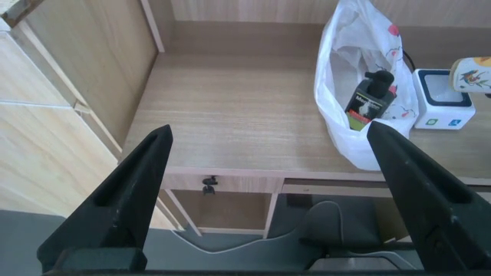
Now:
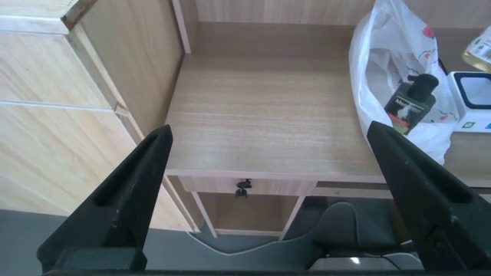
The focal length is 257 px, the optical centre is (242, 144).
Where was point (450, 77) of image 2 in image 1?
[415, 74]
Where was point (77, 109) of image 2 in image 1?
[36, 106]
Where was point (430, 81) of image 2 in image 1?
[385, 78]
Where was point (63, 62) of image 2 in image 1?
[12, 59]
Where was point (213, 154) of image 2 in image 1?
[178, 151]
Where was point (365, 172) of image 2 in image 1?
[329, 169]
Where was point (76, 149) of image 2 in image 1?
[45, 147]
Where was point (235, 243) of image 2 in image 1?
[219, 241]
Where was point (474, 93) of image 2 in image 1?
[438, 90]
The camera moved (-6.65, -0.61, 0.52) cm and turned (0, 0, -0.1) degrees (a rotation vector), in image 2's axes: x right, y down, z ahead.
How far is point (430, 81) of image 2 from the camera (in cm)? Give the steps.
Match in image 1: (385, 78)
Lens distortion: small
With the camera's turn undone = (385, 78) rotated by (0, 0, 0.1) degrees = (385, 78)
Parallax in x = 385 - 430 = -45 px
Pixels from centre = 385 - 242 = 143 px
Depth = (focal length * move right - pixels from centre * move ahead) / parallax = (257 * (-6.65) - 143 * 0.52) / (-45) = (-1709.05 - 74.36) / (-45) = -1783.41 / (-45) = 39.6 cm
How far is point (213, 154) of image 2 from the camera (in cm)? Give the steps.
Match in image 1: (178, 151)
Lens distortion: small
With the camera's turn undone = (178, 151) rotated by (0, 0, 0.1) degrees = (178, 151)
Parallax in x = 178 - 213 = -35 px
Pixels from centre = 178 - 242 = -64 px
Depth = (focal length * move right - pixels from centre * move ahead) / parallax = (257 * (-6.65) - (-64) * 0.52) / (-35) = (-1709.05 - (-33.28)) / (-35) = -1675.77 / (-35) = 47.9 cm
